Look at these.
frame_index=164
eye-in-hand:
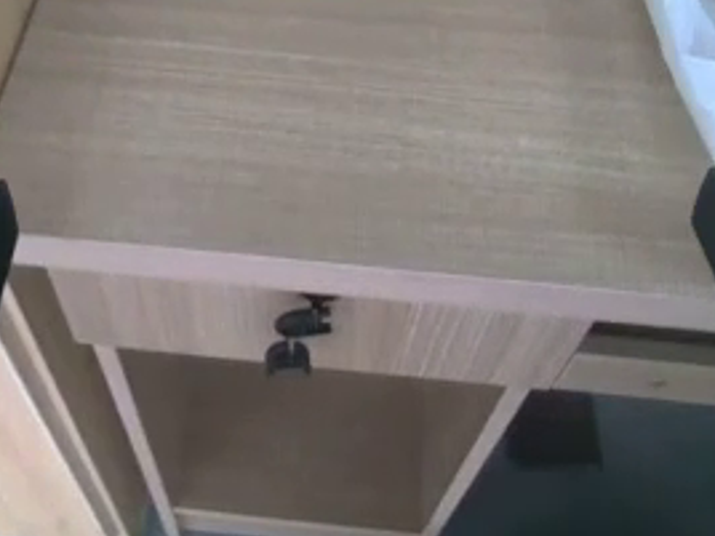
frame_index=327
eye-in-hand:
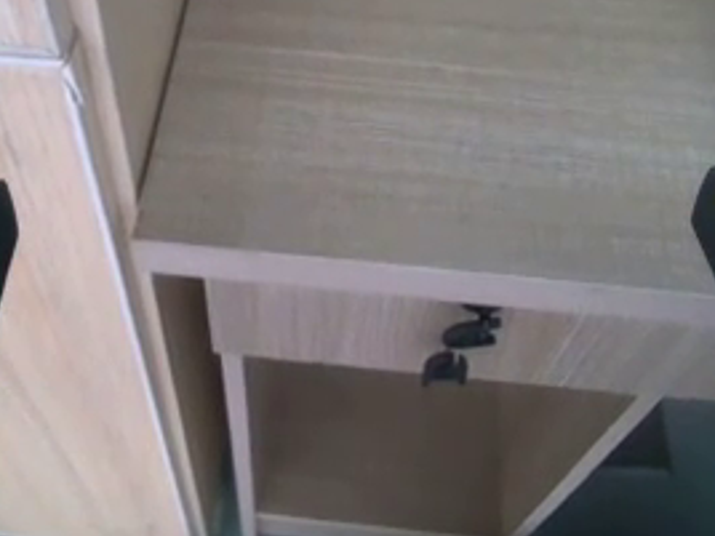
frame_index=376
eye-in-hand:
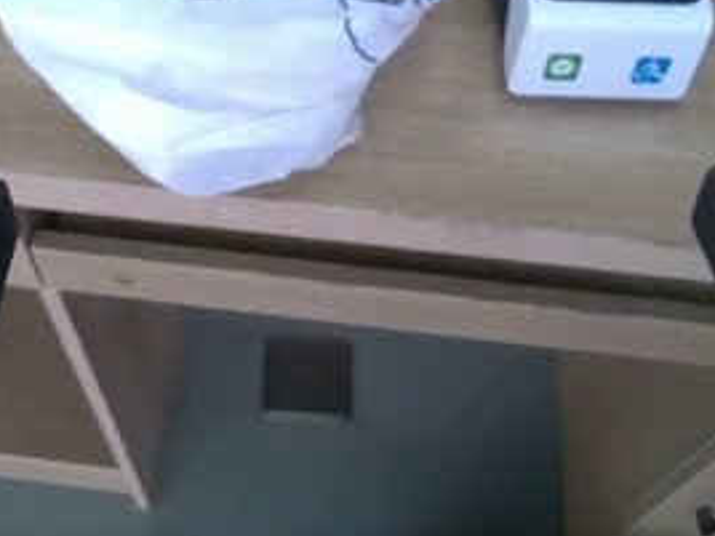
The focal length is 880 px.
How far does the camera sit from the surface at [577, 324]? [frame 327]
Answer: Seen from the camera, the surface at [577, 324] lies at a depth of 0.482m.
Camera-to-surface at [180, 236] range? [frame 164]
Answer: Seen from the camera, the surface at [180, 236] lies at a depth of 0.407m.
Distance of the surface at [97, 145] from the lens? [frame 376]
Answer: The surface at [97, 145] appears at a camera distance of 0.437m.
